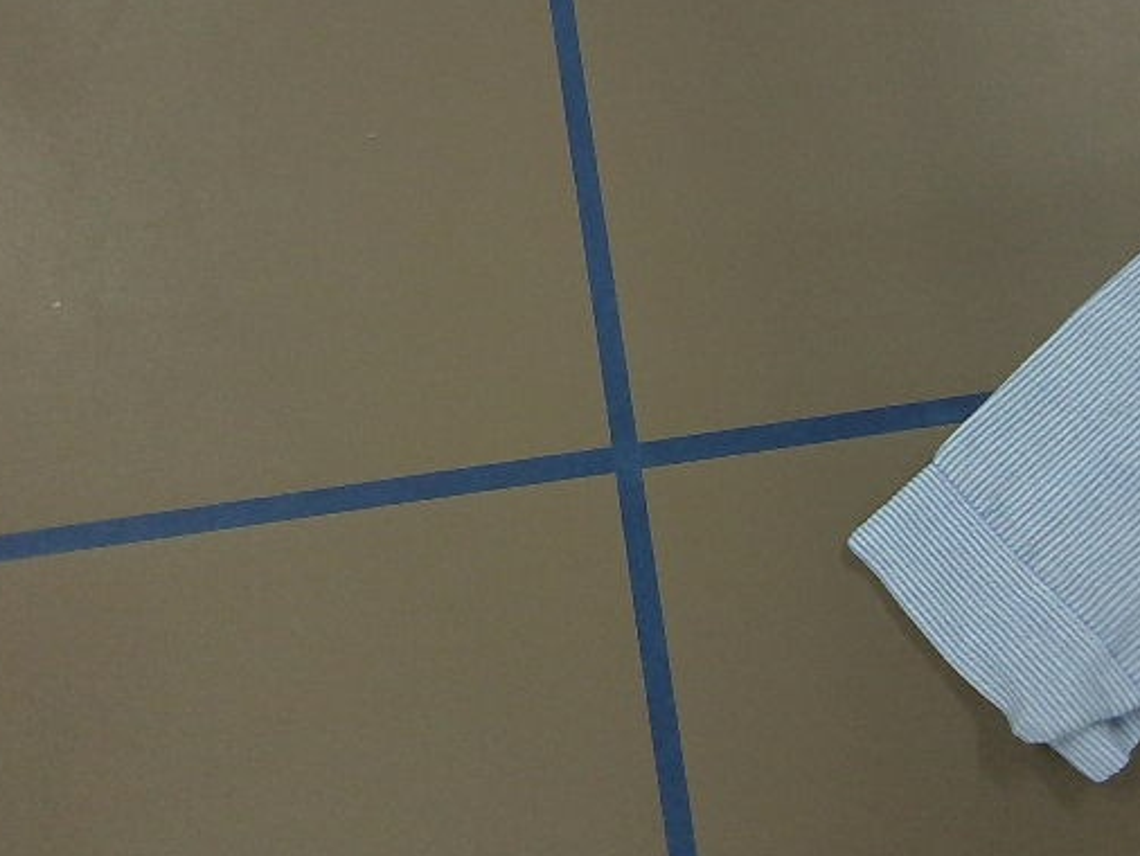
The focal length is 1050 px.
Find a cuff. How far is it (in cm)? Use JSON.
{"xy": [1012, 638], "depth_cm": 36.9}
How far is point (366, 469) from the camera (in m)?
0.399
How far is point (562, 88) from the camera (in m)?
0.434
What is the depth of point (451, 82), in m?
0.438
